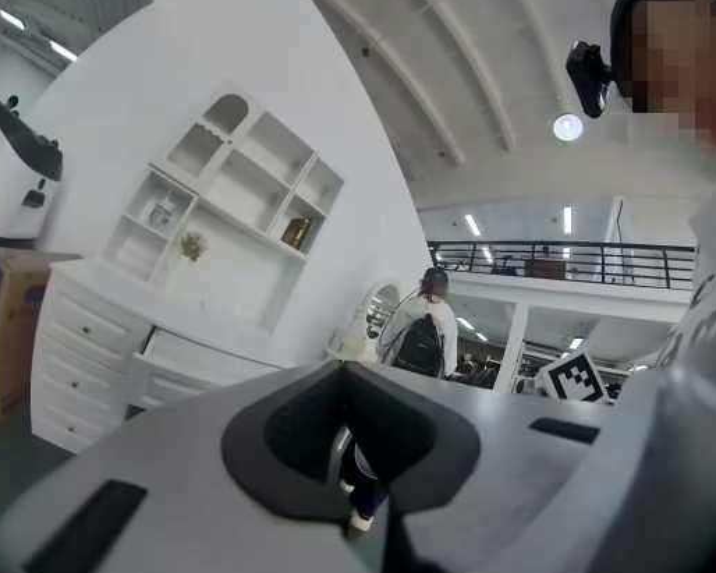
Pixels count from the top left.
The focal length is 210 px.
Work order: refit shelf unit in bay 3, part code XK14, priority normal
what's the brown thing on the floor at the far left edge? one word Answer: Box
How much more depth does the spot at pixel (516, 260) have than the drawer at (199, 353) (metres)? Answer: 3.20
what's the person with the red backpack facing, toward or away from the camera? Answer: Away, but the backpack is black
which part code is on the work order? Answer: XK14
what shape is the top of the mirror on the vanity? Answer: Rounded, like an arch
